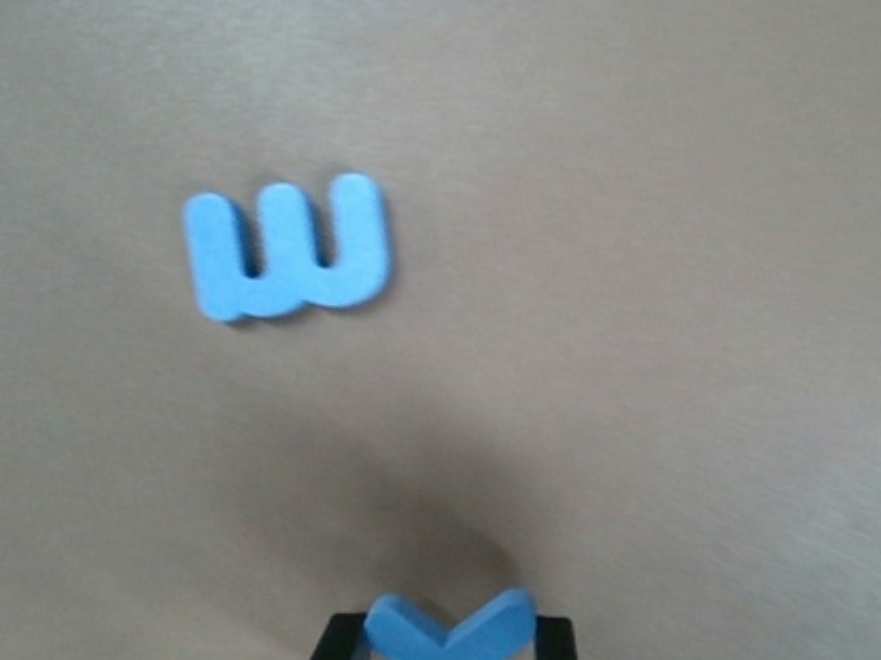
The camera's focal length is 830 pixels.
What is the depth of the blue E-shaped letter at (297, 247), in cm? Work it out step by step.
Real span ≈ 3.8 cm
Opposite edges: (189, 263), (388, 234)
Span in the image = √((388 − 189)² + (263 − 234)²) = 201 px
Depth = focal length × real span ÷ span in the image = 830 × 3.8 ÷ 201 = 15.7 cm
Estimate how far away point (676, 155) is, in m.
0.16
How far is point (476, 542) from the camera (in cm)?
16.9
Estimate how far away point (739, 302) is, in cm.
16.5
